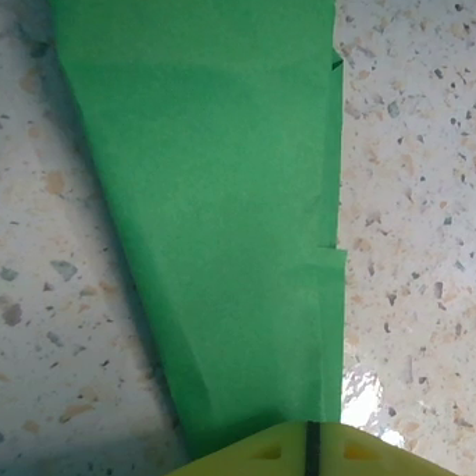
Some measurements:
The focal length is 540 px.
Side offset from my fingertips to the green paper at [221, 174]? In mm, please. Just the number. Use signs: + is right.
-16
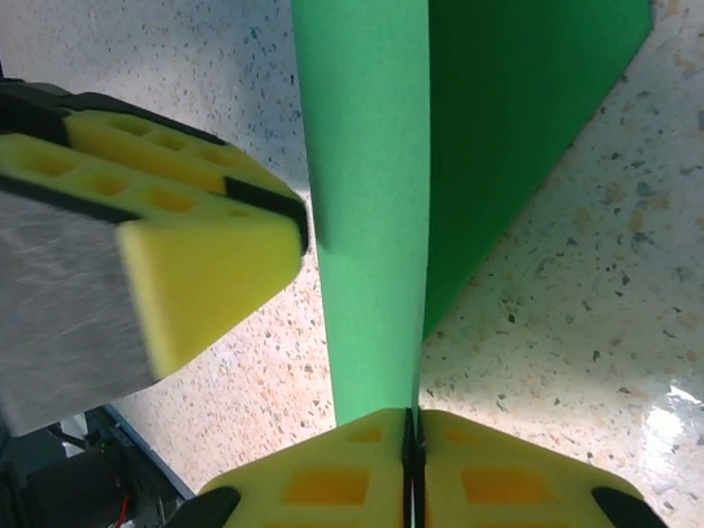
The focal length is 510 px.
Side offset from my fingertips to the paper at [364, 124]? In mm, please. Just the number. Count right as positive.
-13
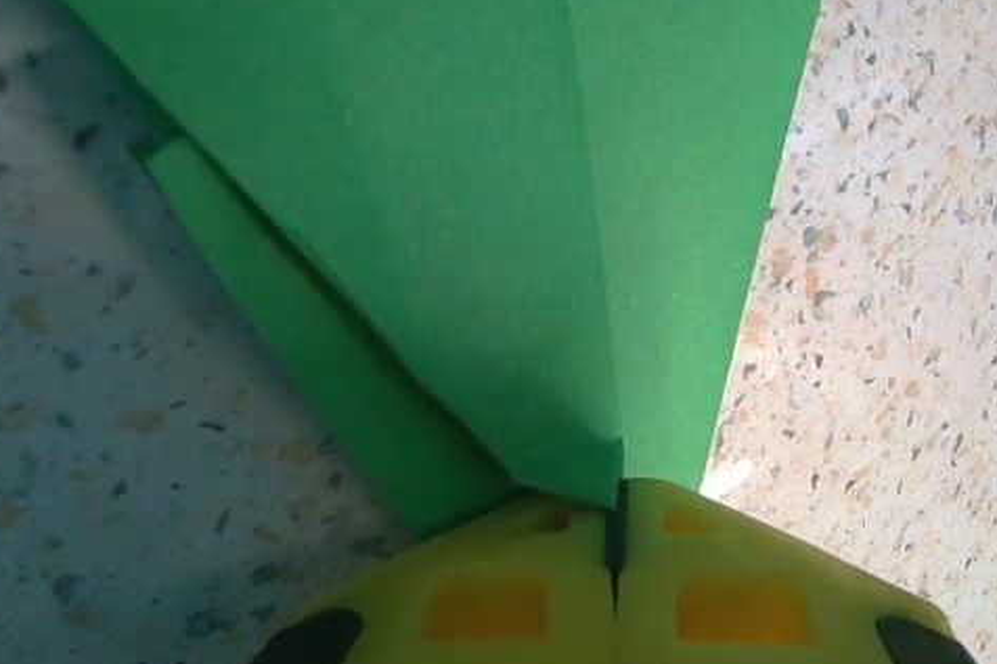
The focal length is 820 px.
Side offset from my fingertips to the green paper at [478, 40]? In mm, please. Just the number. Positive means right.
-13
